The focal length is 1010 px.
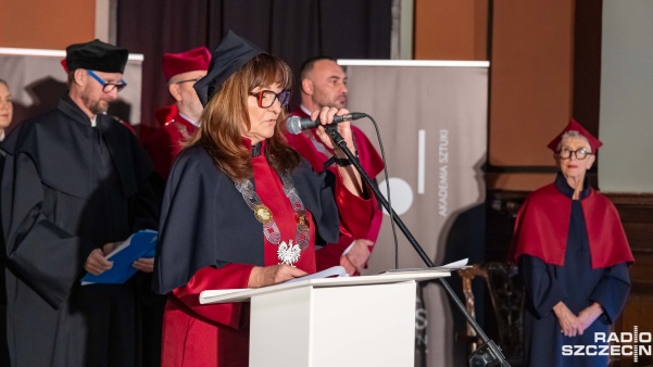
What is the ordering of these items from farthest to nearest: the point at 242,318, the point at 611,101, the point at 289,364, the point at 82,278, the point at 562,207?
the point at 611,101, the point at 562,207, the point at 82,278, the point at 242,318, the point at 289,364

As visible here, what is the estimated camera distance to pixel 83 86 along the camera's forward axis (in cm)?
447

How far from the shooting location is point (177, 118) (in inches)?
202

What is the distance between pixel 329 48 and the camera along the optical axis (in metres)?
6.78

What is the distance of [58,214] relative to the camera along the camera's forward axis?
428 cm

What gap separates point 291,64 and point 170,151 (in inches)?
70.9

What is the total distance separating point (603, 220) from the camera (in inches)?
208

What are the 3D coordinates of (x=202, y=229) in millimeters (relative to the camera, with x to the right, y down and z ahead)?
(-322, 120, 2631)

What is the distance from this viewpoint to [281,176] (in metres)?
2.91

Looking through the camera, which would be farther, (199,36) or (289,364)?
(199,36)

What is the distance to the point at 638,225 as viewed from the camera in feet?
20.4

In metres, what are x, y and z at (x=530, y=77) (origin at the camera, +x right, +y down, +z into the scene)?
(1.42, -0.74, 7.03)

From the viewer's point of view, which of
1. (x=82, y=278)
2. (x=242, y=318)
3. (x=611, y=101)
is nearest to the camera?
(x=242, y=318)

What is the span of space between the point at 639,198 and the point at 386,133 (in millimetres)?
1599

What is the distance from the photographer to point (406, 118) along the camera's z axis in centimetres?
616

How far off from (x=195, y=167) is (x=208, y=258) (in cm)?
25

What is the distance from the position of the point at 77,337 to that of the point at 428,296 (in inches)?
95.8

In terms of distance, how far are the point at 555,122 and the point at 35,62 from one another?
136 inches

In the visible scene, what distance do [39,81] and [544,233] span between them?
9.62ft

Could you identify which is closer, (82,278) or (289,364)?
(289,364)

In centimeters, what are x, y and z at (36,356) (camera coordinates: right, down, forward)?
(-121, 72, 421)

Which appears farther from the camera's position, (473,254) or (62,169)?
(473,254)

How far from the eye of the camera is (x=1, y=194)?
13.7ft
